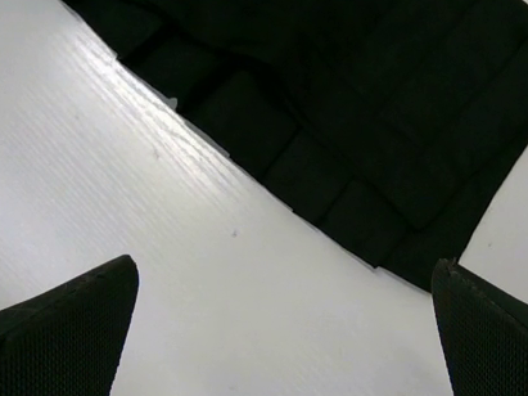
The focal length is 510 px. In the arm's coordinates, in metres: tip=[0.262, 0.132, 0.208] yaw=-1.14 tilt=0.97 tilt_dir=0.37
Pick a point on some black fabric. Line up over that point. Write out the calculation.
Black fabric: at (330, 36)
Spot straight below the gripper: (273, 260)
Offset right in the image ≈ 0.039 m
Offset up in the image ≈ 0.156 m
Image right, in the arm's axes = (cos(yaw), sin(yaw)) = (cos(-1.14), sin(-1.14)) = (0.418, -0.909)
Image up, in the arm's axes = (-sin(yaw), cos(yaw)) = (0.909, 0.418)
Move = offset right × image right + offset up × image up = 0.039 × (0.418, -0.909) + 0.156 × (0.909, 0.418) = (0.158, 0.030) m
Target = tip + move = (0.262, 0.132) + (0.158, 0.030) = (0.420, 0.162) m
Distance to move = √(0.158² + 0.030²) = 0.161 m
Lined up before moving (within 0.02 m)? 0.161 ≥ 0.02, so no
